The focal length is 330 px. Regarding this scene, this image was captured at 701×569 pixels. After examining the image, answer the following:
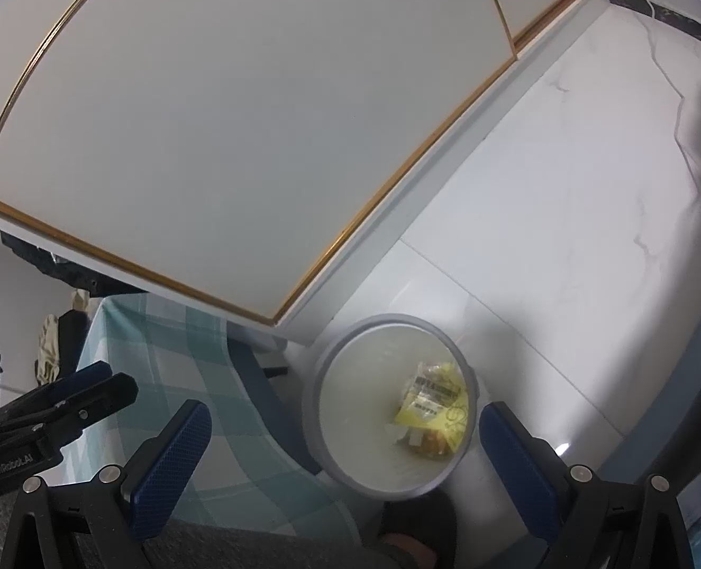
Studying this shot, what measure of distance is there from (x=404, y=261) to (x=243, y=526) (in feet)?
1.71

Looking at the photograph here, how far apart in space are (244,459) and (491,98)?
29.84 inches

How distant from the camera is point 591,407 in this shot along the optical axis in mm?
357

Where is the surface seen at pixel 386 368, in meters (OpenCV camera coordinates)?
(0.051, 0.118, 0.447)

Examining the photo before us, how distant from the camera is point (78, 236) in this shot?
29.6 centimetres

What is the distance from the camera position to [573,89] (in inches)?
20.84

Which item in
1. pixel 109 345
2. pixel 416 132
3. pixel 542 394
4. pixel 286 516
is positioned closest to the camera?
pixel 286 516

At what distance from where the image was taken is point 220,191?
39.2 cm

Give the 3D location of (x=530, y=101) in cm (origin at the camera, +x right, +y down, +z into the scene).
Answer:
(41.5, -43.5, 58.5)

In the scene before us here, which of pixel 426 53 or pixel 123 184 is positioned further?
pixel 426 53

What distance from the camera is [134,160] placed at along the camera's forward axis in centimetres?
29.8

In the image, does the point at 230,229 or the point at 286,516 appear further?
the point at 230,229

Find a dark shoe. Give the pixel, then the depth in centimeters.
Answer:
(422, 515), 37.7 centimeters

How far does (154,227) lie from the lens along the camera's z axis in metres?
0.36

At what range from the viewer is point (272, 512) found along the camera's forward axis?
0.27 m

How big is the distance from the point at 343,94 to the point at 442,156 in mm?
251

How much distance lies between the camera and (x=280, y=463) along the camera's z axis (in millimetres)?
369

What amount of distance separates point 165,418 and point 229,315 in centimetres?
23.4
